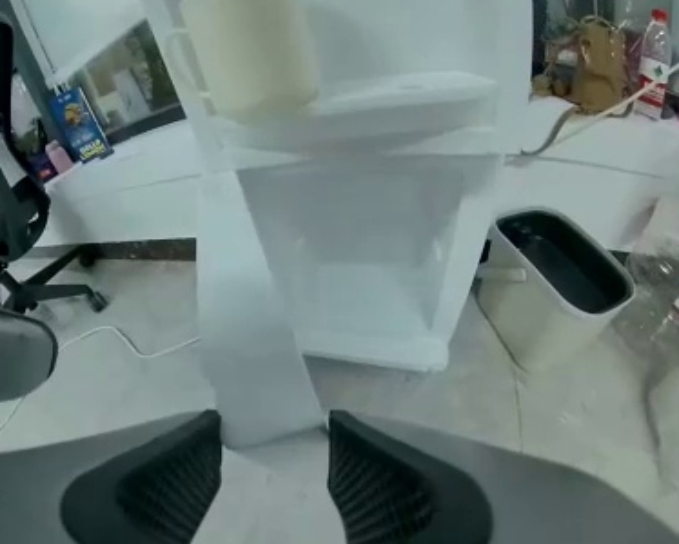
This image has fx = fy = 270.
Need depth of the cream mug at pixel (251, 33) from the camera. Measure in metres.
0.13 m
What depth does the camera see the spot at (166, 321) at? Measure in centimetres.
64 cm
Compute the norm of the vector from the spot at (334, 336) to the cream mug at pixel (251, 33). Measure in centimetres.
46 cm
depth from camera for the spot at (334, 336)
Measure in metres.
0.50 m
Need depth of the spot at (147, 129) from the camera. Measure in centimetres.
78 cm
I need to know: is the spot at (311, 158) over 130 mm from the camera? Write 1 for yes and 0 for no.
1
